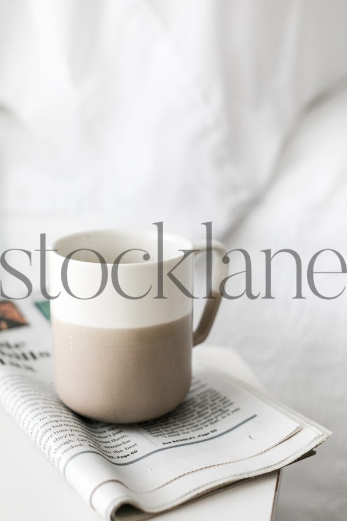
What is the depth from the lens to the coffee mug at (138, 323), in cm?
38.9
